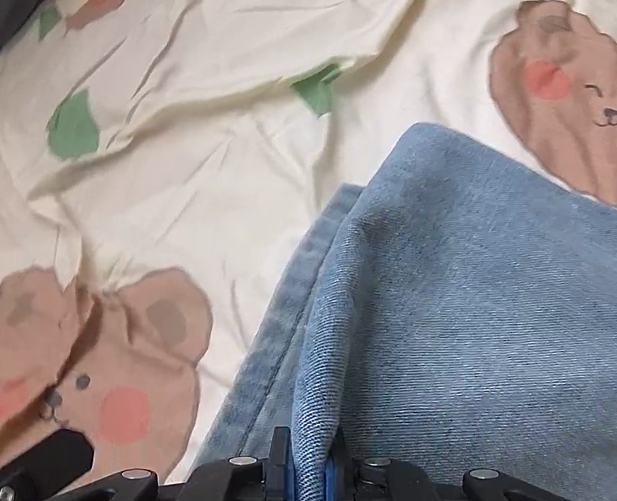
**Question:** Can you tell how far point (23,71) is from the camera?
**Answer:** 419 millimetres

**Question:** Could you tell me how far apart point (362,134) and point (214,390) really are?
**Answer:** 189 millimetres

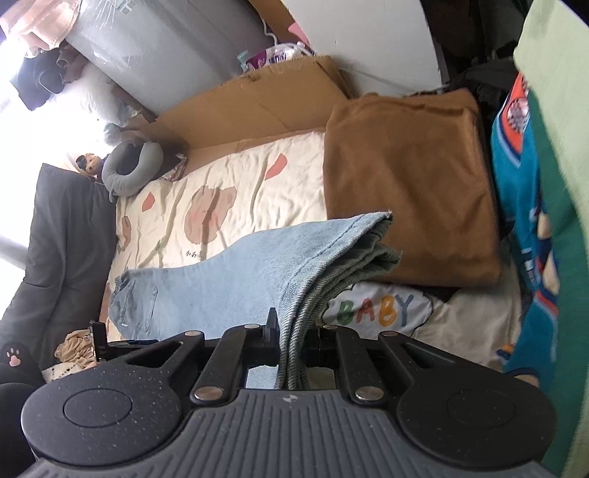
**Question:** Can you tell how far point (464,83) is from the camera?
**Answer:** 352 millimetres

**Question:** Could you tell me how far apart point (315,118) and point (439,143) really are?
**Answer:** 347 millimetres

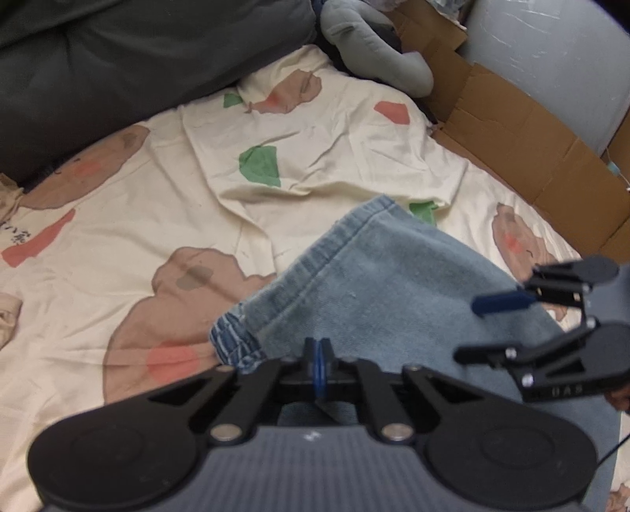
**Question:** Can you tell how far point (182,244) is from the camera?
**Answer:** 220 millimetres

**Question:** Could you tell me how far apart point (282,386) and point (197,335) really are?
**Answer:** 111 millimetres

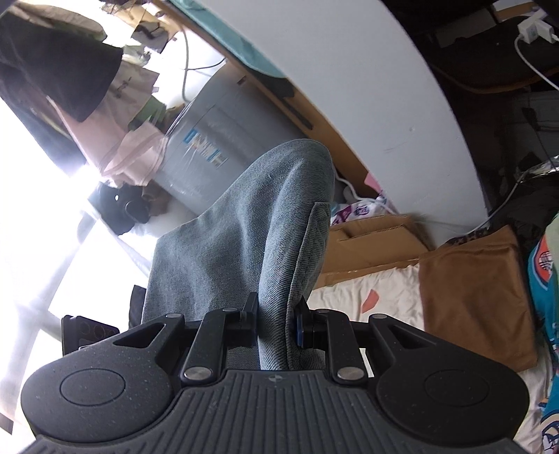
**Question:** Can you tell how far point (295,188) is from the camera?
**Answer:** 127 millimetres

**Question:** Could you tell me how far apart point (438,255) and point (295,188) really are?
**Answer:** 567 millimetres

